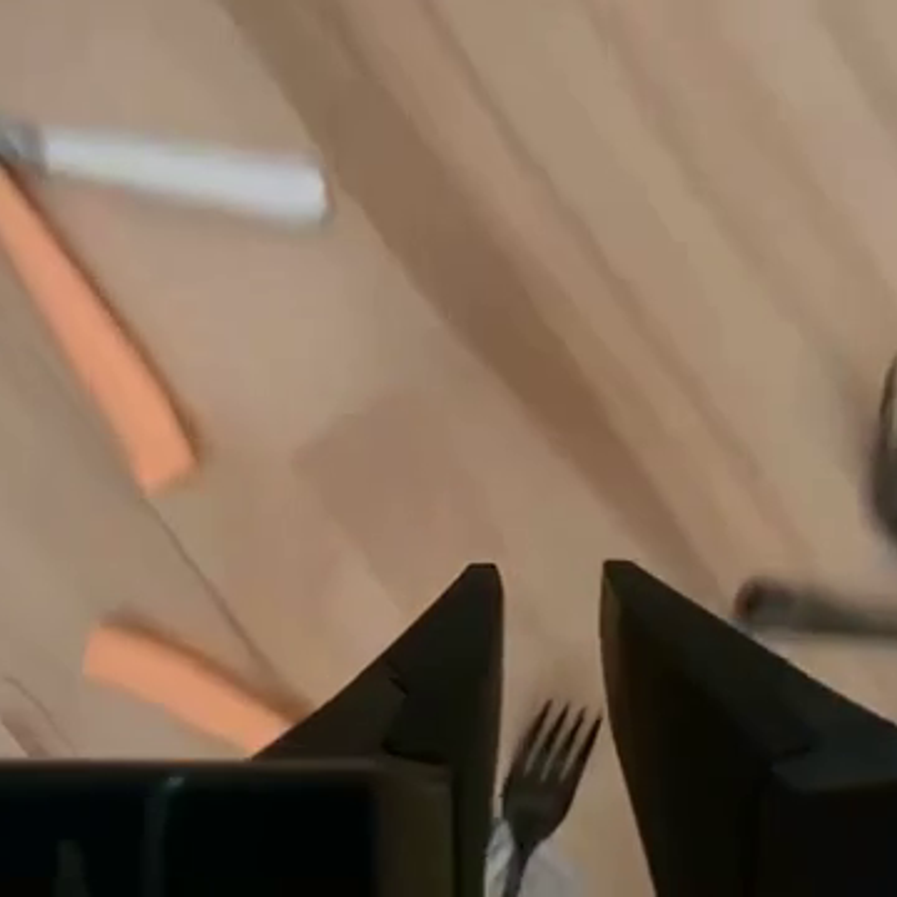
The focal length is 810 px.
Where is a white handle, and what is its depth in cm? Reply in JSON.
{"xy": [257, 185], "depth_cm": 24.5}
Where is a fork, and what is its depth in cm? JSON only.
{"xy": [556, 743], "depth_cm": 27.3}
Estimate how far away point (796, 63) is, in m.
0.238
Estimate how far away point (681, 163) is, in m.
0.243
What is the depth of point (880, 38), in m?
0.237
